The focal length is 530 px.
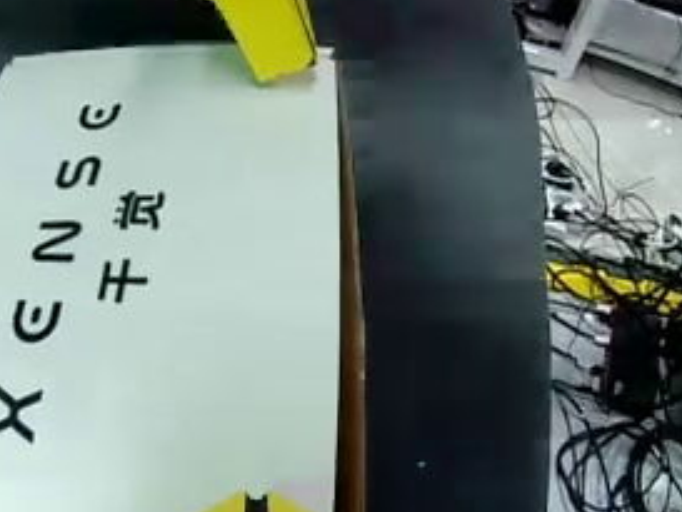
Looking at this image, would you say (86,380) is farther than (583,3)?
No

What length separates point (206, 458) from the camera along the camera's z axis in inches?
4.34

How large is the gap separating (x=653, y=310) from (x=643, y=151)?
0.646 m

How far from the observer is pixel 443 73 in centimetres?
26.1

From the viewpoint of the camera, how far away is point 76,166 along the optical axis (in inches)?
5.96

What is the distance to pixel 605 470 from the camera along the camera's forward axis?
800 millimetres

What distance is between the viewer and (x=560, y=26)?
1.511 meters

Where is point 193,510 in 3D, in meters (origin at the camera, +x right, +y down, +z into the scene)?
(-0.032, 0.056, 0.104)

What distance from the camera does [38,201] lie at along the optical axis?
0.469 feet

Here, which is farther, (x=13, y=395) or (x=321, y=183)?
(x=321, y=183)

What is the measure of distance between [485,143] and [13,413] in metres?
0.219

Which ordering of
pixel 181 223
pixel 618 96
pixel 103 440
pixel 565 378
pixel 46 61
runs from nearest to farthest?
pixel 103 440 → pixel 181 223 → pixel 46 61 → pixel 565 378 → pixel 618 96

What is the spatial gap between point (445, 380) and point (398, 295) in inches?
1.41

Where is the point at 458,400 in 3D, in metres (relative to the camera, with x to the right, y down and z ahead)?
(0.042, 0.049, 0.176)

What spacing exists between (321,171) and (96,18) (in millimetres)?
208

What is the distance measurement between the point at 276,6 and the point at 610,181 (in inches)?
54.71

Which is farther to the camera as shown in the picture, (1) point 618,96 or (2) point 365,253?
(1) point 618,96

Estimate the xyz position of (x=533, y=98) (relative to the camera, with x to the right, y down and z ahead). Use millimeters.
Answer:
(105, -85, 264)

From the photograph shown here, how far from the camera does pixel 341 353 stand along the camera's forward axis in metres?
0.129

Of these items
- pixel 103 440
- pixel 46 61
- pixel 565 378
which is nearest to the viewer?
pixel 103 440

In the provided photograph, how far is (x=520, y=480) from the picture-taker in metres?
0.164

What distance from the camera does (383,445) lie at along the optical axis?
0.165 metres

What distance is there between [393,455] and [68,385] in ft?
0.340
